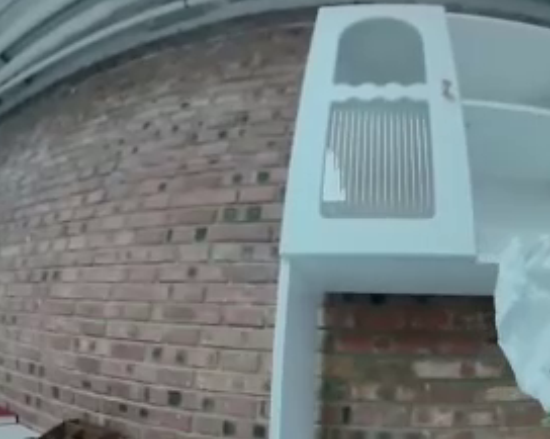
[request] For this photo, is the spot at 375,164 or the spot at 413,288 closer to the camera?
[reply] the spot at 375,164
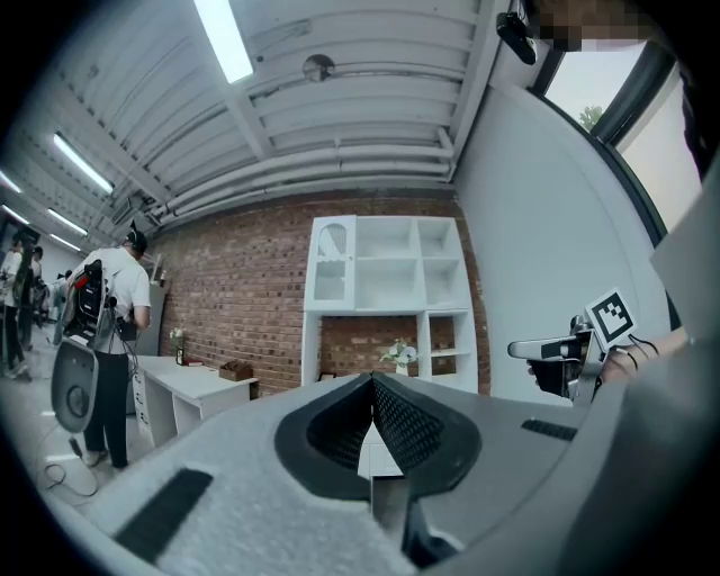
[request] For this photo, is the spot at 330,254 or the spot at 304,284 closer to the camera?
[reply] the spot at 330,254
